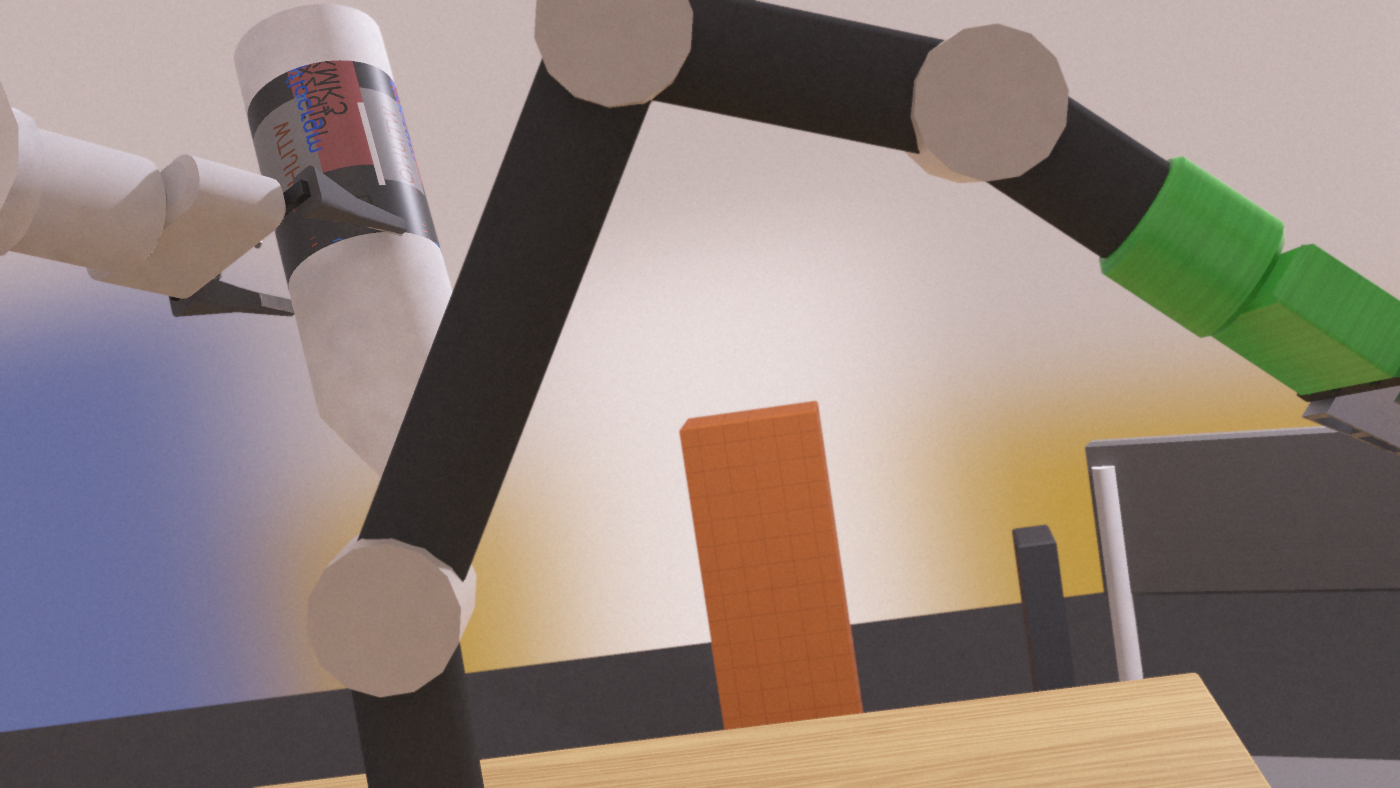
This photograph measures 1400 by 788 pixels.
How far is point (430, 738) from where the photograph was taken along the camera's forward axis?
0.700 meters

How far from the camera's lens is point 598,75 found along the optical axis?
0.667 meters

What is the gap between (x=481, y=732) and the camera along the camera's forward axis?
471.6 cm

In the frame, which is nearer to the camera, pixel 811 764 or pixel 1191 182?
pixel 1191 182

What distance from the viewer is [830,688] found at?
3856 mm

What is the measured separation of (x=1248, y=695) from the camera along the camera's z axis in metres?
4.079

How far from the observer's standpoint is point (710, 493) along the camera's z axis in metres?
3.832

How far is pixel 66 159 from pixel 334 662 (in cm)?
34.8

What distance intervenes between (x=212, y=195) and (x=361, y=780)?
0.336 m

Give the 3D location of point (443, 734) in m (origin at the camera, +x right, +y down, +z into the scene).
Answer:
(-0.093, 0.124, 0.702)

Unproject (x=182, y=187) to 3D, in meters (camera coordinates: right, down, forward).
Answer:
(-0.254, -0.101, 0.950)

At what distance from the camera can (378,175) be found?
1.075 metres

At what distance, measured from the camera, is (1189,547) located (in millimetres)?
2276

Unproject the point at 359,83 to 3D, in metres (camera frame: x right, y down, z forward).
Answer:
(-0.194, -0.177, 1.101)

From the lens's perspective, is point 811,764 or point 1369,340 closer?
point 1369,340

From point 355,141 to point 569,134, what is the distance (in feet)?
1.415

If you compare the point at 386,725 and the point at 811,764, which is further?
the point at 811,764

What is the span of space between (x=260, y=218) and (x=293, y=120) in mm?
123

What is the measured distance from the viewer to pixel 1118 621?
7.627 ft

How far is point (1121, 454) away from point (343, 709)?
3.302 m

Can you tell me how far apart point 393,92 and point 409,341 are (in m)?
0.176
